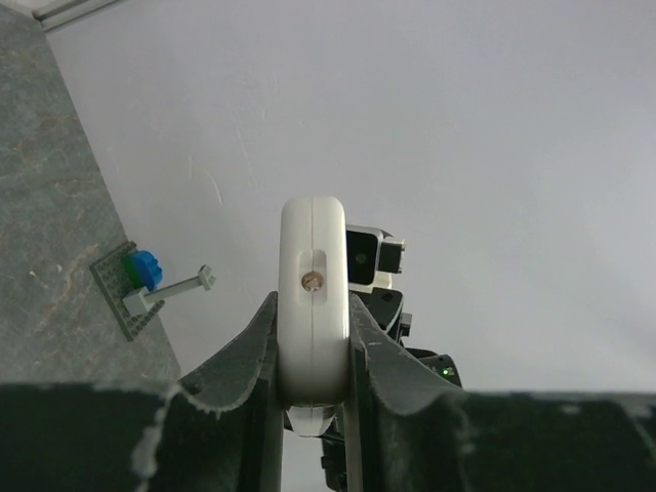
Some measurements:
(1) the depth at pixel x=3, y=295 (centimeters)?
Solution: roughly 47.4 centimeters
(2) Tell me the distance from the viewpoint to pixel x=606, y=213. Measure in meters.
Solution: roughly 0.737 meters
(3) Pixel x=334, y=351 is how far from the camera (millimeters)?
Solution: roughly 98 millimeters
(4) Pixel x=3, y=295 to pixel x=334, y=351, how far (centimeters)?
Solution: roughly 51.9 centimeters
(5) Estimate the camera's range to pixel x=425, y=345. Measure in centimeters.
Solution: roughly 79.8 centimeters
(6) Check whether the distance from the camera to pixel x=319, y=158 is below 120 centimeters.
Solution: yep
